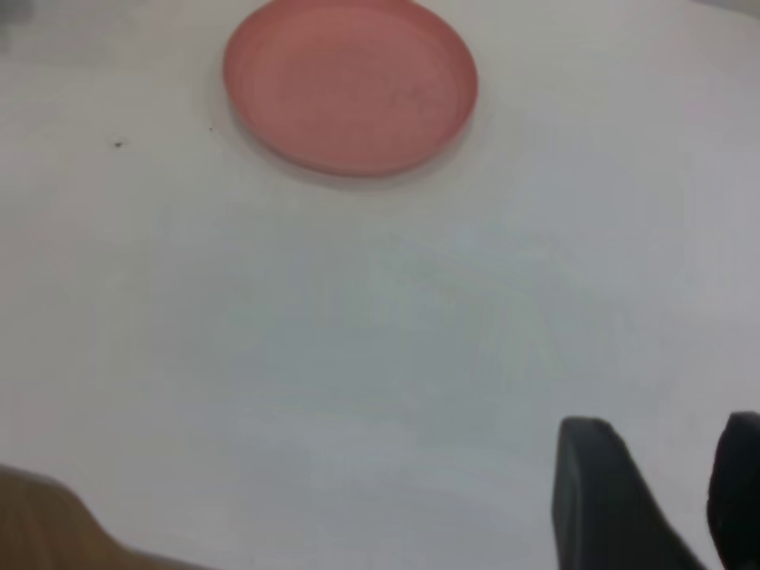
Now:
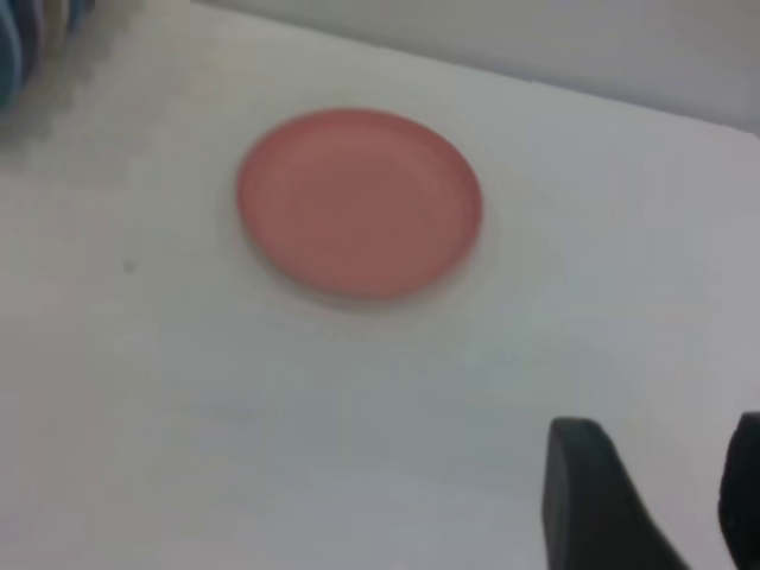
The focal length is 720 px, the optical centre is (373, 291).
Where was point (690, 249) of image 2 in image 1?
[686, 132]
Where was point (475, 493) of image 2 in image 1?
[469, 360]
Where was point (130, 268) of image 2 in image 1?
[118, 146]
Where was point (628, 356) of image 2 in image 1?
[622, 234]
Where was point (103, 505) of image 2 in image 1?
[101, 370]
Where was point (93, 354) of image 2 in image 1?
[84, 228]
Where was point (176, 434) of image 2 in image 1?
[171, 304]
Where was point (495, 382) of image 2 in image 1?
[489, 259]
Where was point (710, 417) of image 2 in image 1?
[701, 291]
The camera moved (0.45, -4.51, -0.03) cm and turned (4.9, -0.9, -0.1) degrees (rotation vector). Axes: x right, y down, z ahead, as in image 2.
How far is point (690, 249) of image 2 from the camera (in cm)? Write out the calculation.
Same point in image 1: (686, 132)
Lens distortion: small
Corrected for the turn = (686, 132) rotated by (-4.9, 0.9, 0.1) degrees = (695, 195)
Shift in y = 195 - 249 = -54 px
Pixels from centre = 195 - 291 = -96 px
Depth = (focal length × move down - pixels from centre × move ahead) / shift = (720 × (-4.51) - (-96) × (-0.03)) / (-54) = (-3247.2 - 2.88) / (-54) = -3250.08 / (-54) = 60.2 cm
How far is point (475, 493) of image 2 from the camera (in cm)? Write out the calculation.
Same point in image 1: (469, 360)
Lens distortion: small
Corrected for the turn = (469, 360) rotated by (-4.9, 0.9, 0.1) degrees = (482, 423)
Shift in y = 423 - 493 = -70 px
Pixels from centre = 423 - 291 = 132 px
Depth = (focal length × move down - pixels from centre × move ahead) / shift = (720 × (-4.51) - 132 × (-0.03)) / (-70) = (-3247.2 - (-3.96)) / (-70) = -3243.24 / (-70) = 46.3 cm
